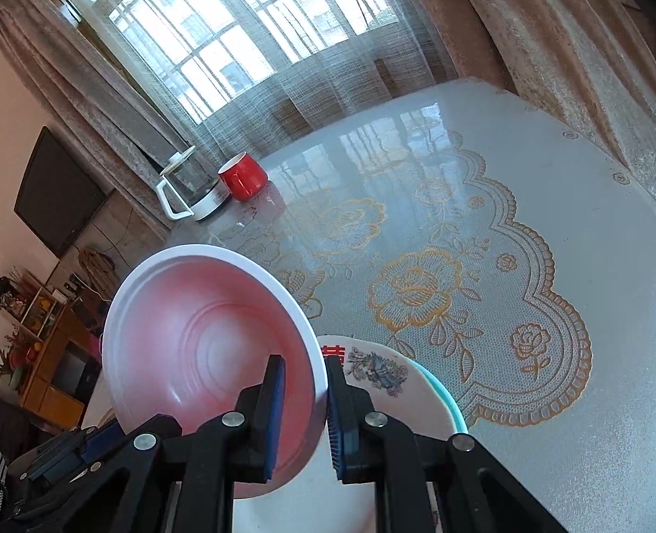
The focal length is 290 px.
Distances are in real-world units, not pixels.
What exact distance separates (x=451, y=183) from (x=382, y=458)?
1.116 feet

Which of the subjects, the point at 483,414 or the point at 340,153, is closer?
the point at 483,414

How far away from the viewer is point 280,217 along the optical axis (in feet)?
1.577

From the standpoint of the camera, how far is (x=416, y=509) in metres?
0.043

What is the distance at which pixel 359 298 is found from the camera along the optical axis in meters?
0.280

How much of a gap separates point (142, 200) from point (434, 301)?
1.346m

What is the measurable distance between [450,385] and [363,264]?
163 mm

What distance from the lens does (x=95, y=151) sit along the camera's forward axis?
2.932 ft

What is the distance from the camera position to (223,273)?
123 mm

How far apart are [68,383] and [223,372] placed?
3.237 meters

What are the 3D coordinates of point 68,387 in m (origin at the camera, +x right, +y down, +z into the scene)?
(-2.578, 1.175, 1.808)

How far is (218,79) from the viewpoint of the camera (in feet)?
3.439

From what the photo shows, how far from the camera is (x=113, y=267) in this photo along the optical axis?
1574 mm

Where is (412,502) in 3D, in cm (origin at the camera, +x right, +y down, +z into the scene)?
(2.0, 5.0, 4.5)

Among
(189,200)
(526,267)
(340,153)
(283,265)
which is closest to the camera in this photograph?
(526,267)

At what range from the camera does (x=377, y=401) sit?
0.535 ft

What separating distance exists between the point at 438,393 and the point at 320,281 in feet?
0.668

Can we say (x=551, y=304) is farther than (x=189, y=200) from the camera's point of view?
No

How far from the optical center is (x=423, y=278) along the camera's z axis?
260 mm

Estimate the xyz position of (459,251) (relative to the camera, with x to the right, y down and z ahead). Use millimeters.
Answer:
(127, -16, 259)

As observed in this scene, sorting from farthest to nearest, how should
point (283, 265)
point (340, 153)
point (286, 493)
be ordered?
point (340, 153) > point (283, 265) > point (286, 493)

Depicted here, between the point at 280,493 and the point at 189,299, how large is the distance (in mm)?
149

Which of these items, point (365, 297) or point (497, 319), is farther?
point (365, 297)
